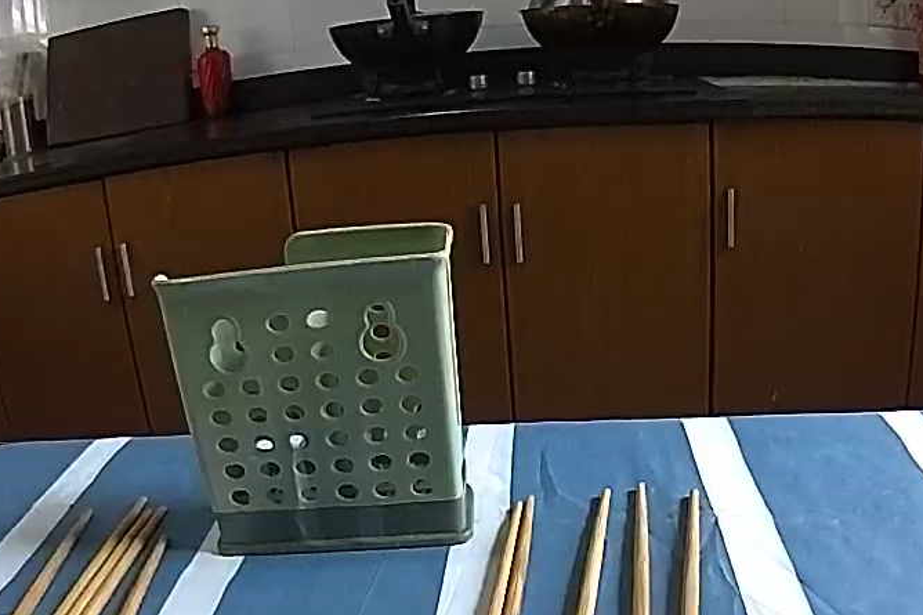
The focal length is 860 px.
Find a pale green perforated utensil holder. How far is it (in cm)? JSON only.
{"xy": [319, 391], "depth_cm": 36.6}
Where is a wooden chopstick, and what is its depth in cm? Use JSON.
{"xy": [596, 542], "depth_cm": 39.1}
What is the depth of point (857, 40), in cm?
182.8
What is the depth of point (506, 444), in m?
0.499
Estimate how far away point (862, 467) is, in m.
0.456
